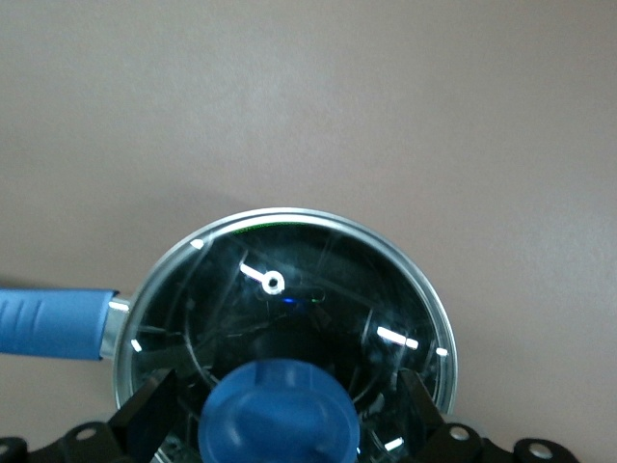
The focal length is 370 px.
(1) lid visible?
Solution: yes
(2) Estimate the camera's range to the spot at pixel <523, 353>.
Solution: ~274 mm
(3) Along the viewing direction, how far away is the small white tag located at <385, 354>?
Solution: not visible
(4) How far into the scene is the spot at pixel <107, 176>, counting from the camera?
Solution: ~253 mm
